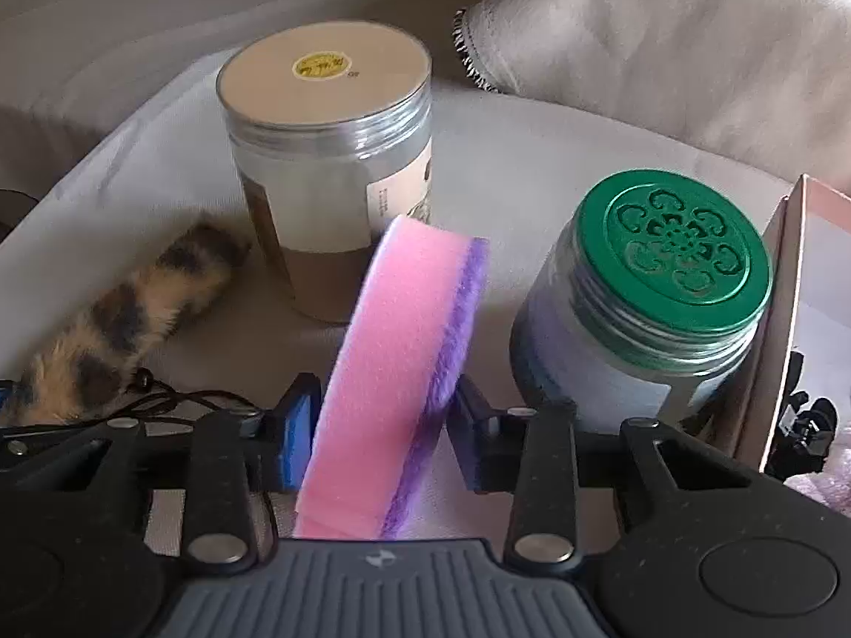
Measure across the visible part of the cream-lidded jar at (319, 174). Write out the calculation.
True size ~ 6.8 cm
Edges: (244, 193), (430, 147)
Size in the image = sqrt((430 - 244)**2 + (193 - 147)**2) = 192 px
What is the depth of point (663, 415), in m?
0.149
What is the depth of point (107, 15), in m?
0.661
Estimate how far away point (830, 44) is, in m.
0.201
